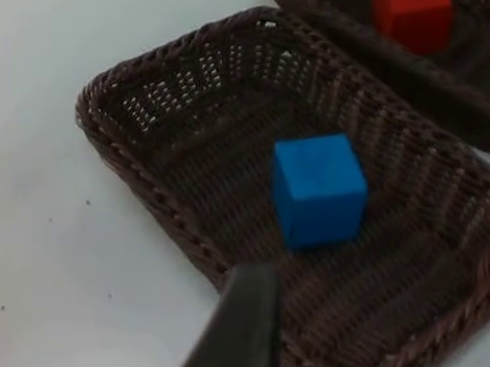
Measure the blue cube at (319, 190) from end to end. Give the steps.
Actual size ≈ 6.7 cm
Edges: (313, 138), (326, 242)
Apparent size = √((326 - 313)² + (242 - 138)²) = 105 px
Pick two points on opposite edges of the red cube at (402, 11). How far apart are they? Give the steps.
Actual size ≈ 6.2 cm
Edges: (373, 11), (452, 11)
Apparent size = 452 - 373 = 79 px
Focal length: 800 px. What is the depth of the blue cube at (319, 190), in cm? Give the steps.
Depth = focal length · actual size / apparent size = 800 · 6.7 / 105 = 51.0 cm
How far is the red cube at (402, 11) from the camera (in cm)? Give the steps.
Depth = focal length · actual size / apparent size = 800 · 6.2 / 79 = 62.8 cm
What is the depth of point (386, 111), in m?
0.553
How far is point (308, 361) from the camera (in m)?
0.415
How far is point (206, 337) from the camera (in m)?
0.090
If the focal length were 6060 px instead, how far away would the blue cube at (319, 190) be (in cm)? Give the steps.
Depth = focal length · actual size / apparent size = 6060 · 6.7 / 105 = 386.7 cm
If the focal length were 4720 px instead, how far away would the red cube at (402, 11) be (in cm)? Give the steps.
Depth = focal length · actual size / apparent size = 4720 · 6.2 / 79 = 370.4 cm
